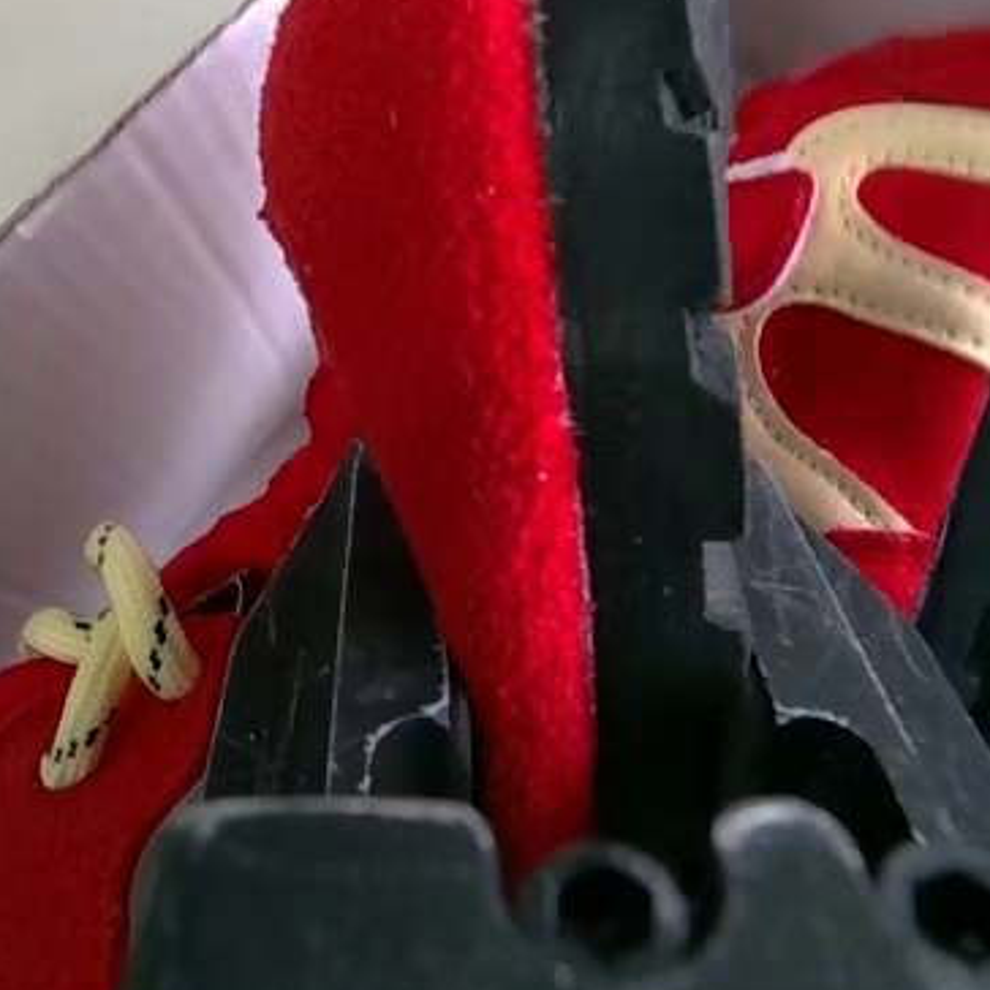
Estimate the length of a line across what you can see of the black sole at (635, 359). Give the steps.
True span ≈ 1.0 cm
Edges: (564, 362), (730, 356)
Span in the image = √((730 - 564)² + (362 - 356)²) = 166 px
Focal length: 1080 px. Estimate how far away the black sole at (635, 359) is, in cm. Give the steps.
Depth = focal length × true span / span in the image = 1080 × 1.0 / 166 = 6.5 cm
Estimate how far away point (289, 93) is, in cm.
7.2
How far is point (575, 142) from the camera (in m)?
0.063
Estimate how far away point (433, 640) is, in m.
0.066
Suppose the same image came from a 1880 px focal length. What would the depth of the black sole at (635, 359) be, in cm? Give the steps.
Depth = focal length × true span / span in the image = 1880 × 1.0 / 166 = 11.3 cm
